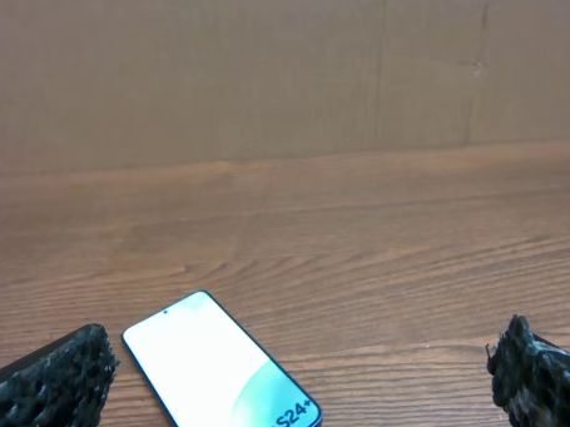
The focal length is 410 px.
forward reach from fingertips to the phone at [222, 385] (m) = 0.118
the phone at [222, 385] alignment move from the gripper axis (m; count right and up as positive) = [-0.058, -0.155]
